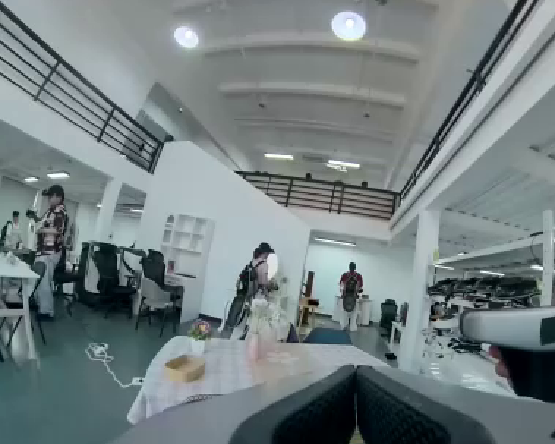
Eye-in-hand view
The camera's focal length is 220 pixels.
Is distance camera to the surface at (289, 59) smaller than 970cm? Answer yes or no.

Yes

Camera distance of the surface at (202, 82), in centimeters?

632cm

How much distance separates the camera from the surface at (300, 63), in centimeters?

541cm

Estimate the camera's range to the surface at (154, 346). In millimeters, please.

2478mm

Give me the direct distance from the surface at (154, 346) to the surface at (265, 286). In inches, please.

65in

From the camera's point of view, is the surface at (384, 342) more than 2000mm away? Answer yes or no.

Yes

